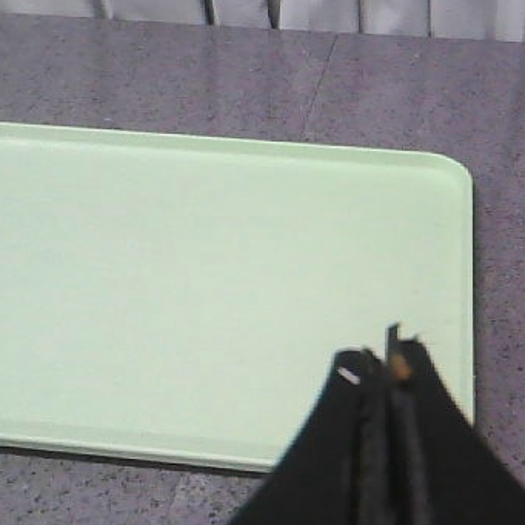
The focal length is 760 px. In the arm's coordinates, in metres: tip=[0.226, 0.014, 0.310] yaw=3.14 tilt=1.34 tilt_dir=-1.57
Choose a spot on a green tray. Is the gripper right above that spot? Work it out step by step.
Green tray: pixel (120, 293)
Where the gripper would land: below the picture
Offset right in the picture ≈ -0.147 m
Offset up in the picture ≈ 0.246 m
Picture right, in the arm's axes = (cos(yaw), sin(yaw)) = (cos(3.14), sin(3.14)) = (-1.000, 0.002)
Picture up, in the arm's axes = (-sin(yaw), cos(yaw)) = (-0.002, -1.000)
Move = offset right * picture right + offset up * picture up = -0.147 * (-1.000, 0.002) + 0.246 * (-0.002, -1.000) = (0.147, -0.246) m
Goal = tip + move = (0.226, 0.014) + (0.147, -0.246) = (0.373, -0.232) m
Length of the move = sqrt(0.147^2 + (-0.246)^2) = 0.287 m
Lined up (within 0.02 m)? 0.287 >= 0.02, so no
